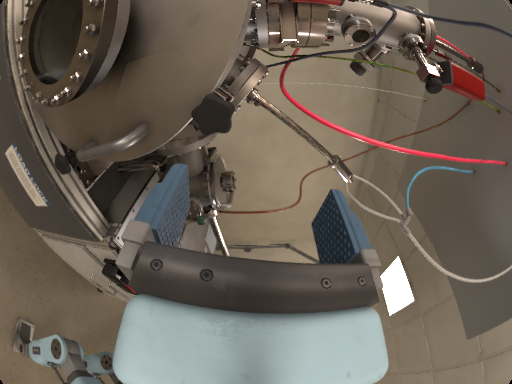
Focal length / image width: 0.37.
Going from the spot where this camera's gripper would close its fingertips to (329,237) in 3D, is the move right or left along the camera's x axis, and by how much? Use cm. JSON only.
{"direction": "right", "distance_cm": 4.6}

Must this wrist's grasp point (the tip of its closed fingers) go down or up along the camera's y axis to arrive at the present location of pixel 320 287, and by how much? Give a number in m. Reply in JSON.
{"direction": "down", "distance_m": 0.031}

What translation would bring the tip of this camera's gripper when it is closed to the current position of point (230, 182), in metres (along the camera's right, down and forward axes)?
(-0.078, -0.033, 0.445)

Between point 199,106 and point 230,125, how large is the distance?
40mm

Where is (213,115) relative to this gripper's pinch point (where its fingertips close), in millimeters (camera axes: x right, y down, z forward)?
(-46, -85, 56)

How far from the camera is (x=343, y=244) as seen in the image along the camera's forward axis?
0.320ft

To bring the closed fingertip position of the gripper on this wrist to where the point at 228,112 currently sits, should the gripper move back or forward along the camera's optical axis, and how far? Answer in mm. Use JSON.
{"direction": "forward", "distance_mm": 54}

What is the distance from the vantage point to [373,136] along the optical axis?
81.35 inches

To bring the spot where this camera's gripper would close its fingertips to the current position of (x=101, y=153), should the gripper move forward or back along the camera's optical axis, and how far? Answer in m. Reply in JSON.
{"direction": "forward", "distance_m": 0.062}

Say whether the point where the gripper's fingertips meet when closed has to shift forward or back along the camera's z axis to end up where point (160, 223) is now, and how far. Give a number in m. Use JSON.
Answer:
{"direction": "back", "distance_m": 0.053}

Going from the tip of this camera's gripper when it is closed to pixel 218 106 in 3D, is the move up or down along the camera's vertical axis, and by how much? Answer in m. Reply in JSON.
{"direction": "up", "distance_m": 0.092}

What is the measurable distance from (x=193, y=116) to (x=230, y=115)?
0.134 feet

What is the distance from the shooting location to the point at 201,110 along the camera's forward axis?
183 millimetres

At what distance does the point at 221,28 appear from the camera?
15.2 centimetres

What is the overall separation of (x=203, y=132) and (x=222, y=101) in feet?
0.134

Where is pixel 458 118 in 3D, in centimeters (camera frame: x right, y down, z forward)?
(98.5, -35.7, 49.9)

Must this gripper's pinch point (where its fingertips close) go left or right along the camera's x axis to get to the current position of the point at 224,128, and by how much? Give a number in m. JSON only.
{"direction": "left", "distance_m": 0.035}

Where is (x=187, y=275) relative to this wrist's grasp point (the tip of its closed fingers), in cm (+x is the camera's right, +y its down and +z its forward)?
(-2.3, 2.3, -7.5)

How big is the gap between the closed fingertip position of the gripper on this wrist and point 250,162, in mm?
2401

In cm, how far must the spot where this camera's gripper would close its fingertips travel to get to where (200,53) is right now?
17.8
